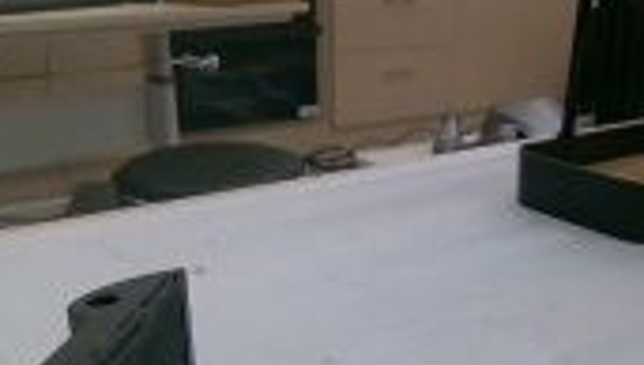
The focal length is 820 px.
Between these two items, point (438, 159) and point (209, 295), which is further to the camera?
point (438, 159)

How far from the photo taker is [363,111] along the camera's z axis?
3068mm

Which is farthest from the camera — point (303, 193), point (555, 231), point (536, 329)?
point (303, 193)

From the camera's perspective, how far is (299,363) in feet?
0.912

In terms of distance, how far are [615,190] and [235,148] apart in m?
1.115

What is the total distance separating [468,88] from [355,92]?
0.509m

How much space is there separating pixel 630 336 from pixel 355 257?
131 millimetres

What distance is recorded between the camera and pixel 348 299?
0.330 metres

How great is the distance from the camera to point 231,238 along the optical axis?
0.400 m

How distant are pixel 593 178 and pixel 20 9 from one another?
49.93 inches

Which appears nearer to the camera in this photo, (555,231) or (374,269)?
(374,269)

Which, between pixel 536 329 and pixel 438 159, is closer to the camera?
pixel 536 329

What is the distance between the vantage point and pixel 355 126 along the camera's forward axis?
306.4 centimetres

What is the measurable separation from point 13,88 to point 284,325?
6.653 feet

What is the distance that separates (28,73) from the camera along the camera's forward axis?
7.155 feet

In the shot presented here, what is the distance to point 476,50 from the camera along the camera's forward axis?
3.223 m

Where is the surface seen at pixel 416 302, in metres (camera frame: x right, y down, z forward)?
(0.038, 0.048, 0.323)

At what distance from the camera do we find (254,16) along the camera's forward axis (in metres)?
1.643

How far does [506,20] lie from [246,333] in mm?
3128

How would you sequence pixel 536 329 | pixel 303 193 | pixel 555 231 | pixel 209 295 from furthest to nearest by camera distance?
pixel 303 193 > pixel 555 231 > pixel 209 295 > pixel 536 329

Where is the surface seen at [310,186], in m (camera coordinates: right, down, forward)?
(-0.005, 0.003, 0.480)

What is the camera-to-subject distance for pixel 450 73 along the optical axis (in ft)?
10.485

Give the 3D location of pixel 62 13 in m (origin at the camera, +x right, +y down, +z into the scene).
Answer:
(-0.432, -0.281, 1.494)
